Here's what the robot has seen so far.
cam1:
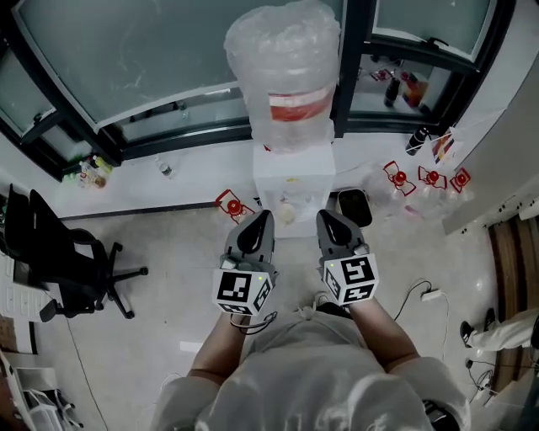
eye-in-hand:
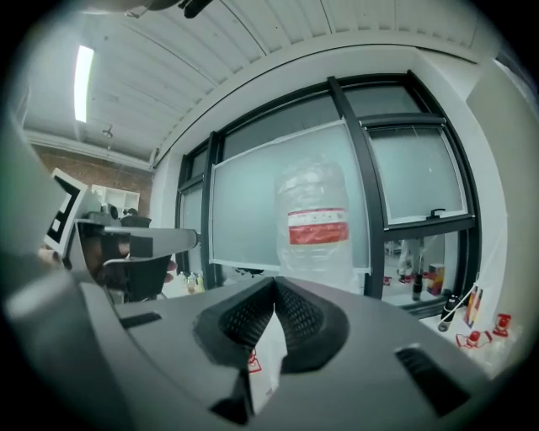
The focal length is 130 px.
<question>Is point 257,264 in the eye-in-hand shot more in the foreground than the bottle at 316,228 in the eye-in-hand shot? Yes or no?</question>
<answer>no</answer>
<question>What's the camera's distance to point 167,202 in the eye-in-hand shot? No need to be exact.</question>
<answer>~1.78 m</answer>
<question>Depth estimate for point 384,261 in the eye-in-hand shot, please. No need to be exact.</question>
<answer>~0.61 m</answer>
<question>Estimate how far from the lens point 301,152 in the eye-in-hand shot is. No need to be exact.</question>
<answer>~1.02 m</answer>
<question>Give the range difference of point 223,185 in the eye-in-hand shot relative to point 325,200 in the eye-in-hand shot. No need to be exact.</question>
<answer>~1.10 m</answer>
